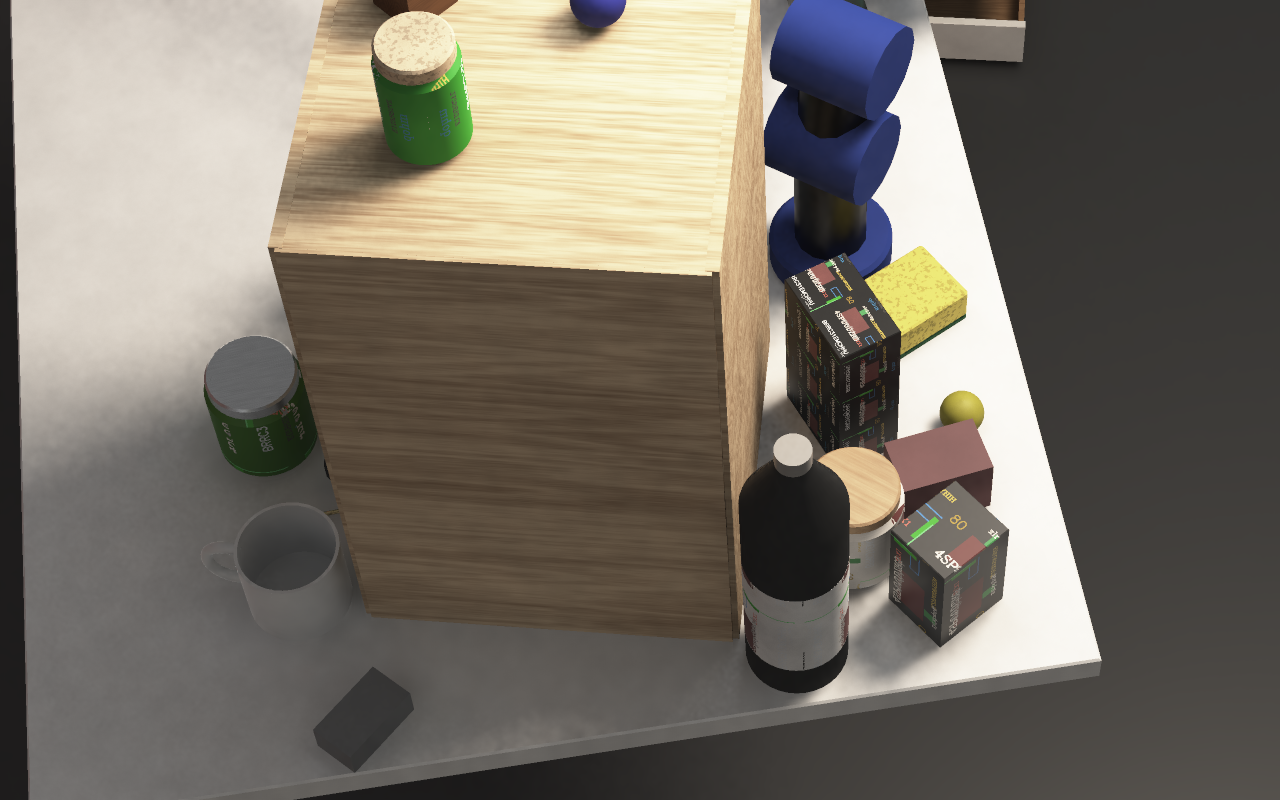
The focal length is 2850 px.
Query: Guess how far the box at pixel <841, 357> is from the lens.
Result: The photo places the box at pixel <841, 357> at a depth of 239 centimetres.
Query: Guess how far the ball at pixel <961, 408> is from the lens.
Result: The photo places the ball at pixel <961, 408> at a depth of 252 centimetres.
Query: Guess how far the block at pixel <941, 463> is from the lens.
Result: The photo places the block at pixel <941, 463> at a depth of 246 centimetres.
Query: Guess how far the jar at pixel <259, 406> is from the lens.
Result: The photo places the jar at pixel <259, 406> at a depth of 248 centimetres.
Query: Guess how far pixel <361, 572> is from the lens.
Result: The photo places pixel <361, 572> at a depth of 242 centimetres.
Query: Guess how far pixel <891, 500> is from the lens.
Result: The photo places pixel <891, 500> at a depth of 239 centimetres.
